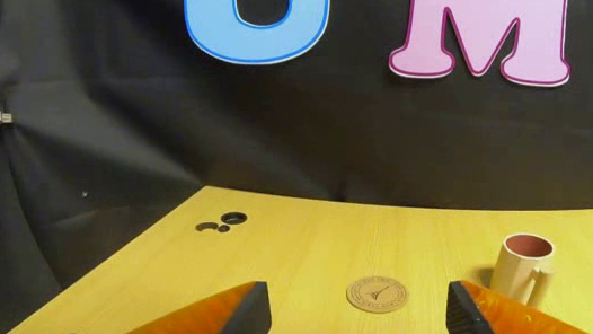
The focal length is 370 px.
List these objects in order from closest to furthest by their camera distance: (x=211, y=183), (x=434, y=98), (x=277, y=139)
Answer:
(x=434, y=98) → (x=277, y=139) → (x=211, y=183)

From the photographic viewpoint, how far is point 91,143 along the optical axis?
2.330ft

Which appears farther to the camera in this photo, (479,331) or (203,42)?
(203,42)

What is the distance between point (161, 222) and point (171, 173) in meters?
0.17

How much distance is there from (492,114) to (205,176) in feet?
2.08

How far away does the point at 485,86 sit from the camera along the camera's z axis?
58.3 centimetres

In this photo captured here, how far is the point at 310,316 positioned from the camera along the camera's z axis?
448 millimetres

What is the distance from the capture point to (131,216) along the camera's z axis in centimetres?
77.6

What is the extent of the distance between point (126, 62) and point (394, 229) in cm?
66.9

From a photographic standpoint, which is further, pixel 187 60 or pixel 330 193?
pixel 330 193

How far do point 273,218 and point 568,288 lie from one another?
55.5cm

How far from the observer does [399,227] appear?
2.177 ft

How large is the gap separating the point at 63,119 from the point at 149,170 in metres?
0.24

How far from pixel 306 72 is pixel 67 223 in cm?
64.7

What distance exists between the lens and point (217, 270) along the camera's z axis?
54.5 centimetres

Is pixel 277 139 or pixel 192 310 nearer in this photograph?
pixel 192 310

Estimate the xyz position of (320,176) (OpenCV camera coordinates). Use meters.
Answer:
(0.050, 0.023, 0.754)

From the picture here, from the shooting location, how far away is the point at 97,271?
505 mm

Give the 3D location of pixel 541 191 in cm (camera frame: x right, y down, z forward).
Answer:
(52.4, 7.4, 65.0)

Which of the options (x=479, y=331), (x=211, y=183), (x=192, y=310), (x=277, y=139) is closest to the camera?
(x=479, y=331)

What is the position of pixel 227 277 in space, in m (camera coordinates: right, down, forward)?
(-0.112, 0.192, 0.529)

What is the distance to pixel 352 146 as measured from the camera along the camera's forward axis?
27.64 inches

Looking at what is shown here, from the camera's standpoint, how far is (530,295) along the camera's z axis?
0.38 m
